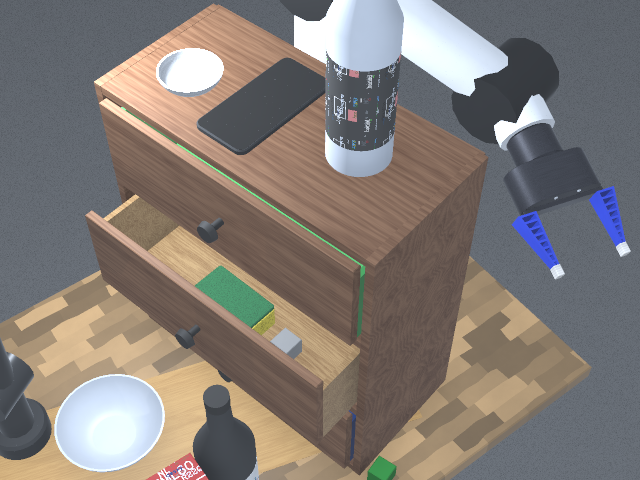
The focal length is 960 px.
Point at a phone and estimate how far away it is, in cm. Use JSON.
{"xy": [262, 106], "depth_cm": 111.4}
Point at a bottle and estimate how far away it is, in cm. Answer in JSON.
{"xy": [224, 441], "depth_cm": 111.7}
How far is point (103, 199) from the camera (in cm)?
250.0
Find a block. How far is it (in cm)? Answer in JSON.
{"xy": [288, 343], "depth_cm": 124.2}
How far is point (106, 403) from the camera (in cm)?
139.8
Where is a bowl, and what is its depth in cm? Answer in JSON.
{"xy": [189, 72], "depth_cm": 115.9}
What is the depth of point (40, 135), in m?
2.653
